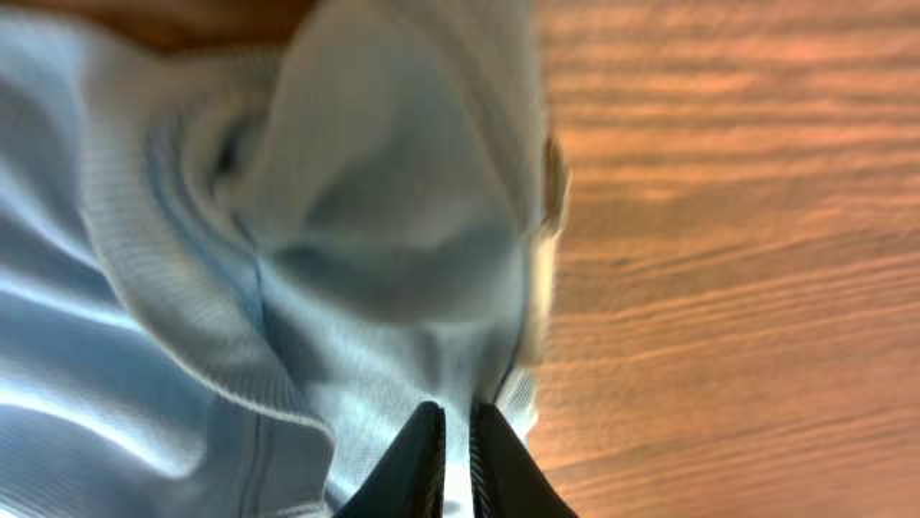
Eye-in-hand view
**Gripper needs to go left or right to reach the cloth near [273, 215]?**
left

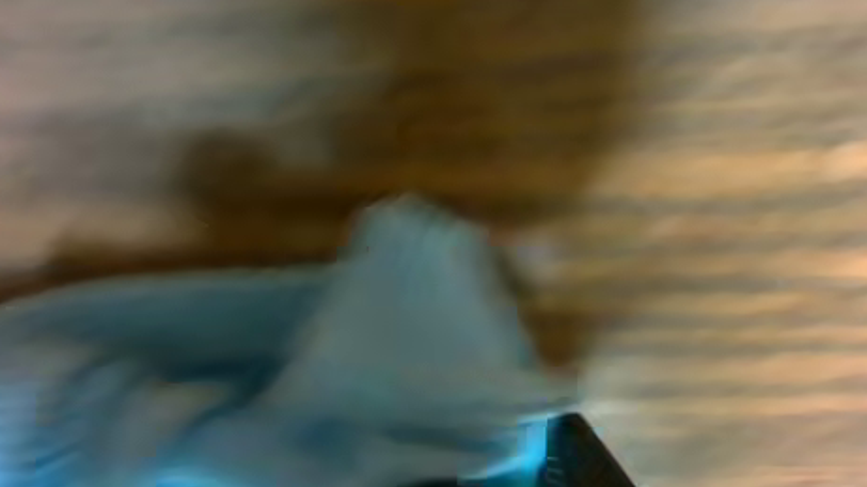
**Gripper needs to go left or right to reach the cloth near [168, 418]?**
left

